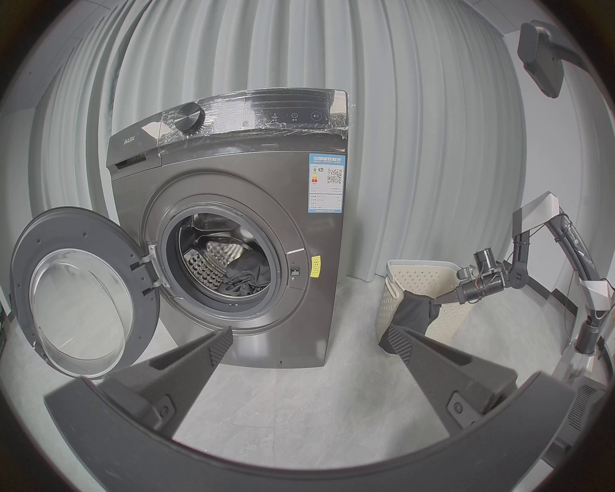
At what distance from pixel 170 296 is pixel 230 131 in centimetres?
48.3

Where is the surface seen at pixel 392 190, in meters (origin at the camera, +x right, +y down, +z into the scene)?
(0.514, -0.332, 0.905)

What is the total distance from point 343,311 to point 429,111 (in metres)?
1.26

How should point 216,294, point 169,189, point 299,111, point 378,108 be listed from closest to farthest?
1. point 299,111
2. point 169,189
3. point 216,294
4. point 378,108

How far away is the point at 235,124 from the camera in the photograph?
0.770 ft

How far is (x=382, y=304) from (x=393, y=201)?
24.34 inches

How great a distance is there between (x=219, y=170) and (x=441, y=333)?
901 millimetres

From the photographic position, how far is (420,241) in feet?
3.29

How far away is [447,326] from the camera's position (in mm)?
493

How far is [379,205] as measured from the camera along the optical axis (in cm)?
88.6

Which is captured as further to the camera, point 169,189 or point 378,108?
point 378,108

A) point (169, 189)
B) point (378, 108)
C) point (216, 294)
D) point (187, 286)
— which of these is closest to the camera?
point (169, 189)

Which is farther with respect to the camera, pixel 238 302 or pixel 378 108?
pixel 378 108

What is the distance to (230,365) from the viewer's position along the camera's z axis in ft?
1.77

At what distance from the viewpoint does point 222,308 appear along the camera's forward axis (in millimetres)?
441

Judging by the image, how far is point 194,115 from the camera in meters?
0.21

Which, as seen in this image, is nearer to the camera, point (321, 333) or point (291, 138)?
point (291, 138)

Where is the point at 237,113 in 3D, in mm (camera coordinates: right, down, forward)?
(-123, -232, 230)

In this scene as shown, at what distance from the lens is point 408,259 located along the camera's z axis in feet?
3.52

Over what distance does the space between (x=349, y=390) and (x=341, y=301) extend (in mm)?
499

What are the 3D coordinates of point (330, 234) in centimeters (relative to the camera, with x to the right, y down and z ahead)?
(4.6, -2.2, 33.6)

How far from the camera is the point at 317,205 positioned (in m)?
0.31

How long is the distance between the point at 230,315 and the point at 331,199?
40.7 cm
